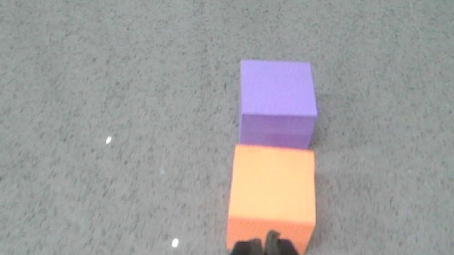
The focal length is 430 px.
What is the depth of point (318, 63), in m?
0.467
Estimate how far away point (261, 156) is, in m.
0.318
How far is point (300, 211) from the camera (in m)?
0.294
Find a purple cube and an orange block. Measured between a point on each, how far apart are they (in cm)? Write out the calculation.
Purple cube: pixel (277, 97), depth ≈ 35.1 cm
Orange block: pixel (272, 186), depth ≈ 30.4 cm
Difference in the image plane ≈ 7.1 cm
Depth difference = 35.1 − 30.4 = 4.7 cm
Distance = √(difference in the image plane² + depth difference²) = √(7.1² + 4.7²) = 8.5 cm
